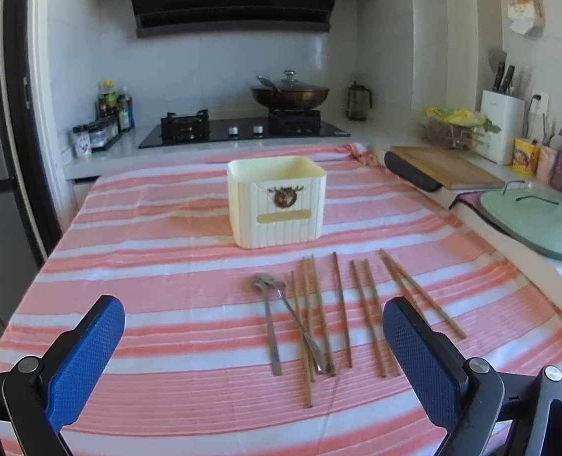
[request] Quick one: the striped bench at (164, 320) or the cream bin at (277, 203), which is farther out from the camera?
[reply] the cream bin
[request] please estimate depth for the spot at (102, 88)
(Unit: centimeters)
[reply] 109.8 centimetres
[request] Which one is farther, camera-wise: the spot at (231, 33) or the spot at (393, 308)?
[reply] the spot at (231, 33)
[request] The spot at (28, 245) and the striped bench at (164, 320): distance in centimeters?
[reply] 85.7 centimetres
[request] Depth estimate for the spot at (307, 109), please. (Unit: centimeters)
[reply] 112.6 centimetres
[request] How far away from the viewer does the spot at (364, 35) sit in centimeters?
[reply] 125.7 centimetres
[request] Which is nearer to the camera, would you say: the spot at (268, 220) or the spot at (28, 245)?
[reply] the spot at (268, 220)
